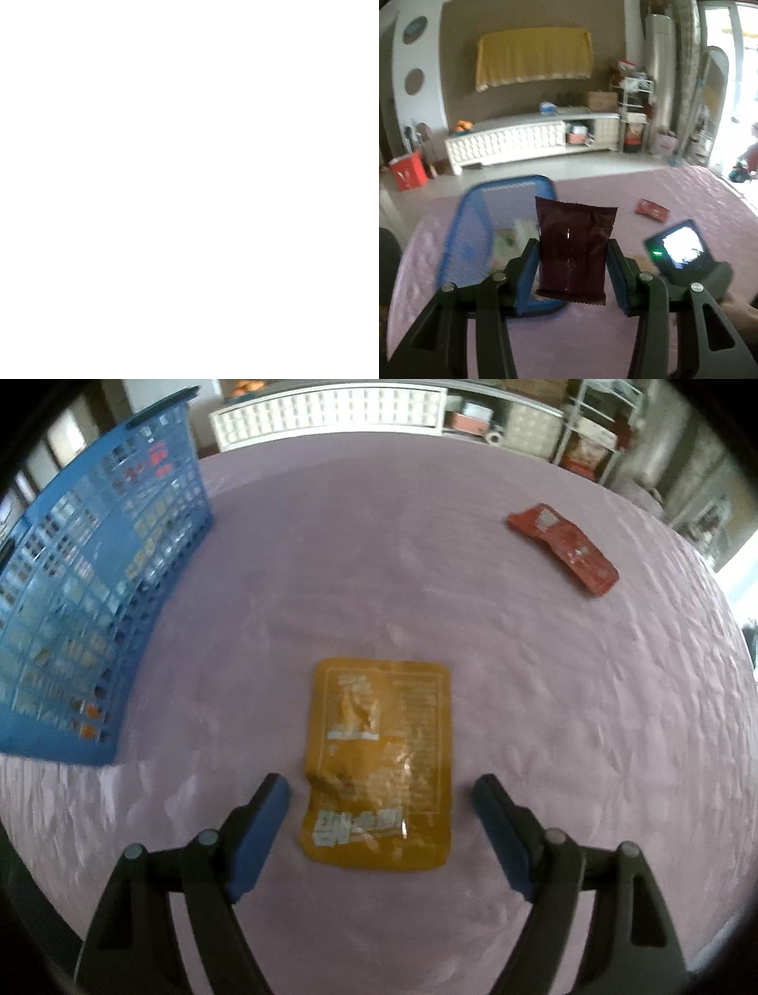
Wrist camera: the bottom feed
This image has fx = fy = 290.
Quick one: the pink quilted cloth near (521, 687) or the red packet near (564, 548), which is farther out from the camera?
The red packet, it's more distant.
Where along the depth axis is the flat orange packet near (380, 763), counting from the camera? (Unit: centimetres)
Approximately 11.4 cm.
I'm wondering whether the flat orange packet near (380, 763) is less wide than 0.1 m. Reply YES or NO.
YES
